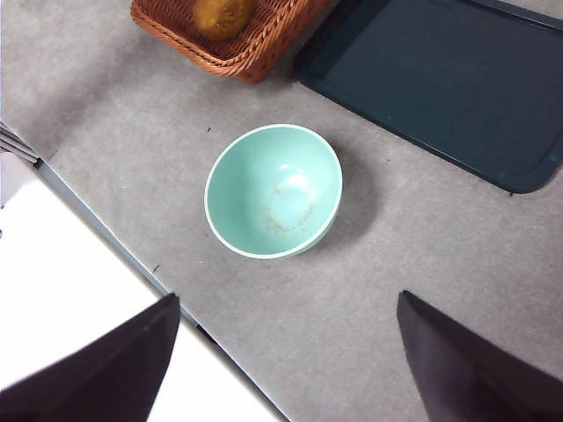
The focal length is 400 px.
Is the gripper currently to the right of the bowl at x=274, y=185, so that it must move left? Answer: Yes.
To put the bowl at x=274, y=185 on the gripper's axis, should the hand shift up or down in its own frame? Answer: Down.
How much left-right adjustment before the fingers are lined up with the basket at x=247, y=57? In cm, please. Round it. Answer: 4 centimetres to the left.
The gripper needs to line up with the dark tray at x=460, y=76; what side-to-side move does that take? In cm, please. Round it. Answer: 16 centimetres to the right.
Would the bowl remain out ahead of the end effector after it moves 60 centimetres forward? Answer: No.
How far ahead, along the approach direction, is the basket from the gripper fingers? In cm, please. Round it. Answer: 30 centimetres.
